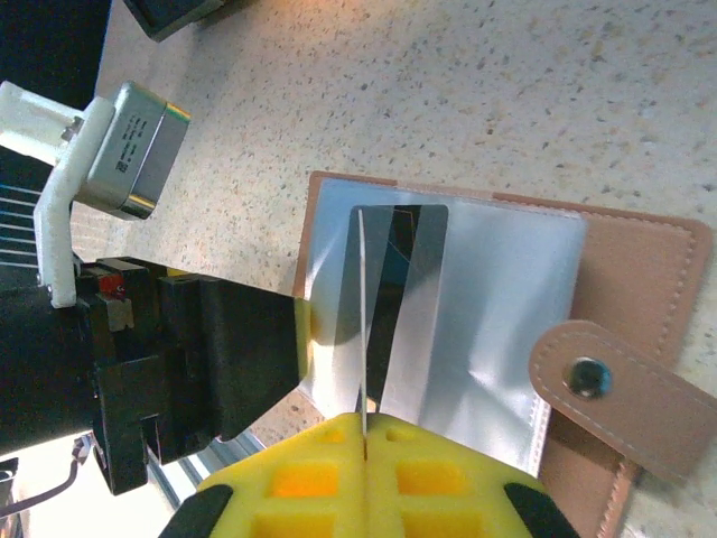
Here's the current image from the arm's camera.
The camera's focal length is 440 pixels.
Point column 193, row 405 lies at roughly 6.1 inches from the camera.
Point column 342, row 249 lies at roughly 6.2 inches from the camera.
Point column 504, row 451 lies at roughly 4.6 inches from the camera.
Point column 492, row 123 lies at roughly 6.1 inches from the camera.
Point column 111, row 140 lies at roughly 5.6 inches from the camera.
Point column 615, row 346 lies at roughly 3.8 inches from the camera.
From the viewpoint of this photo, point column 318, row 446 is 3.0 inches away.
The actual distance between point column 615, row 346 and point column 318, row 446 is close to 2.7 inches.
